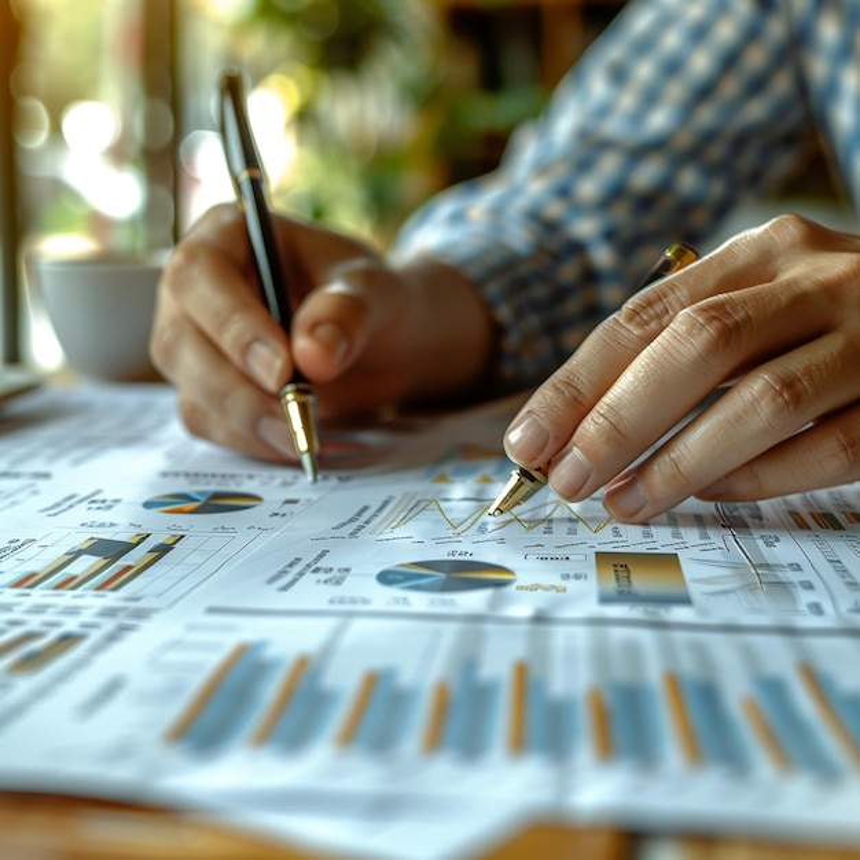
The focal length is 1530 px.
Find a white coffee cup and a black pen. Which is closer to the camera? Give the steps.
White coffee cup: at (100, 309), depth ≈ 67.1 cm
Black pen: at (267, 258), depth ≈ 55.0 cm
Depths: 55.0 < 67.1
Answer: black pen
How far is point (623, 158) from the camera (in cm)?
77.1
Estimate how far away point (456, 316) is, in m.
0.650
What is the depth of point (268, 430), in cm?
53.5
